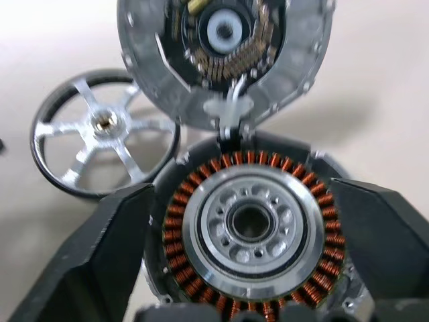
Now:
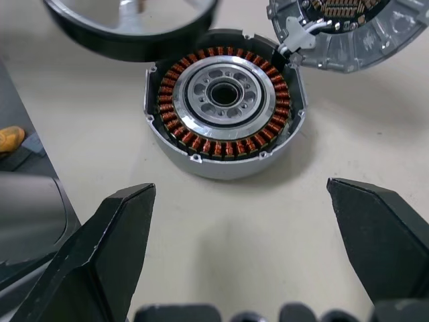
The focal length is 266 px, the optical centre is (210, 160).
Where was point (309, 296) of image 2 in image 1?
out of view
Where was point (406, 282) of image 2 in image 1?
on the gripper
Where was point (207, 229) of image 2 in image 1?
out of view
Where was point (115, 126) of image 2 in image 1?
out of view
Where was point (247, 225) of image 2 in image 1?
out of view
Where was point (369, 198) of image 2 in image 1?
on the gripper
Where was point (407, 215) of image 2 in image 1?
on the gripper
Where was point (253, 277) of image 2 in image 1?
out of view
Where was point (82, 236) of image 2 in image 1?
on the gripper
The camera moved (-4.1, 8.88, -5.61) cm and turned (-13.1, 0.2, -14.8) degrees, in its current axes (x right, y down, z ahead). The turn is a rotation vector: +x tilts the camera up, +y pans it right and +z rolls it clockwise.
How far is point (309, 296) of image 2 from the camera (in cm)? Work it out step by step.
Match in image 1: out of view, so can't triangulate
Depth ≈ 13.2 cm
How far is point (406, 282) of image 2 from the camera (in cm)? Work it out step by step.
Match in image 1: it moves with the camera, so can't triangulate
Depth ≈ 6.3 cm
